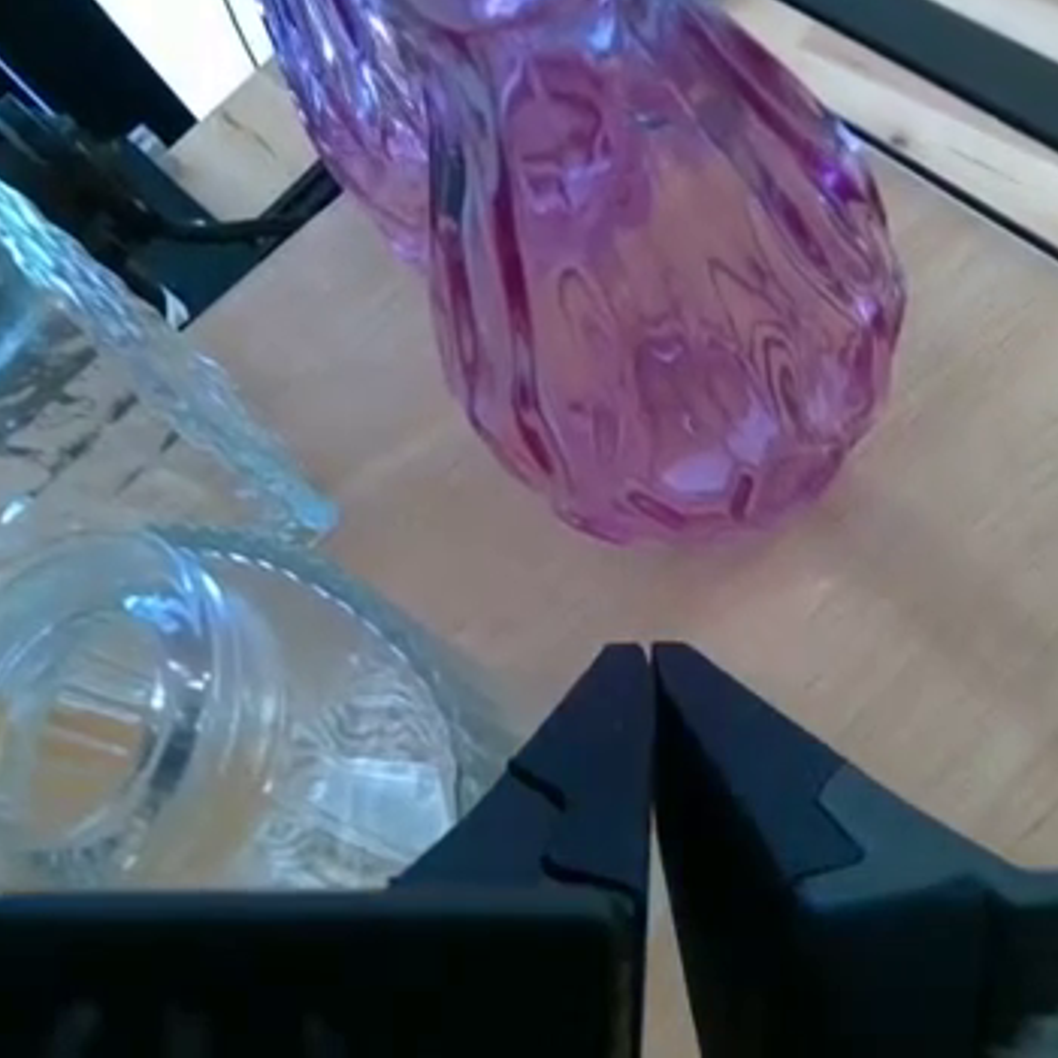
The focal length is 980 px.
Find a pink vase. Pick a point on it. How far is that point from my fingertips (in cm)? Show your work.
Where the fingertips would meet: at (649, 681), depth ≈ 10.9 cm
Pink vase: at (669, 291), depth ≈ 10.5 cm
Ahead = object depth - fingertip depth = 10.5 - 10.9 = -0.4 cm
Right of the fingertips ≈ 0.2 cm
Down from the fingertips ≈ -4.2 cm
Distance = sqrt(ahead^2 + right^2 + down^2) = sqrt((-0.4)^2 + 0.2^2 + (-4.2)^2) = 4.2 cm
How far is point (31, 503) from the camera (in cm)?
13.6
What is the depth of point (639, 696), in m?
0.09
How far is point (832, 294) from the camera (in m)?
0.11
